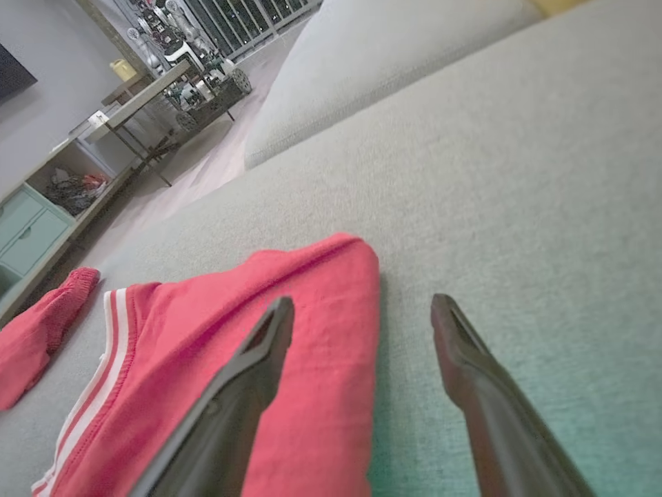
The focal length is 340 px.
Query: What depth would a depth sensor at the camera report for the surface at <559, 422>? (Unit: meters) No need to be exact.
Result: 0.11 m.
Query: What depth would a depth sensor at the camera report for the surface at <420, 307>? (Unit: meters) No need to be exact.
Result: 0.17 m.
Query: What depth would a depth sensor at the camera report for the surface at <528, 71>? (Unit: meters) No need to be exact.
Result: 0.26 m.
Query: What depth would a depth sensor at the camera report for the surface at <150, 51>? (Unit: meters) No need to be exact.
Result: 2.70 m.
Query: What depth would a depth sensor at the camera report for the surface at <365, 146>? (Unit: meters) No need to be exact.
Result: 0.32 m.
